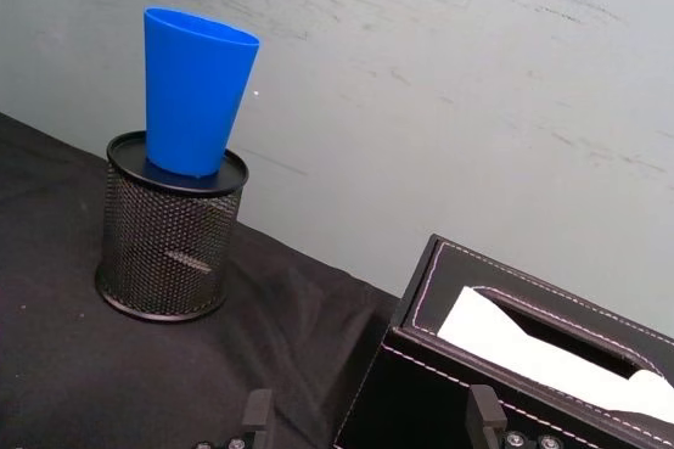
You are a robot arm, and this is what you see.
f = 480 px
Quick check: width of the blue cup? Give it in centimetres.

5.0

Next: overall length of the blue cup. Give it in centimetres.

9.4

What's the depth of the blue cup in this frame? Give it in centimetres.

24.2

